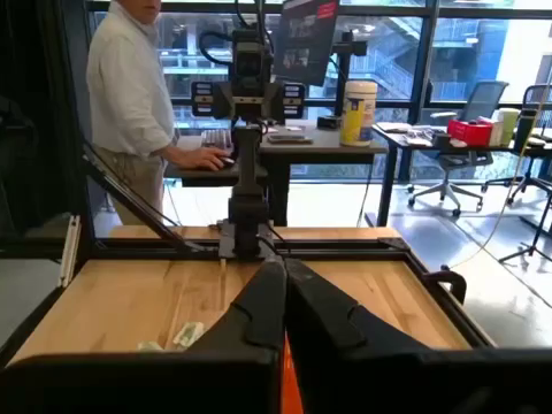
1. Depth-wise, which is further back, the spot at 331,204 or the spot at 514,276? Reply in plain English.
The farther one is the spot at 331,204.
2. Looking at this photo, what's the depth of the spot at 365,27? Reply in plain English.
280 centimeters, roughly.
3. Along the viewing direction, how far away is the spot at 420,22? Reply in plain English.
It's about 279 centimeters away.
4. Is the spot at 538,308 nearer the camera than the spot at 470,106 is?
yes
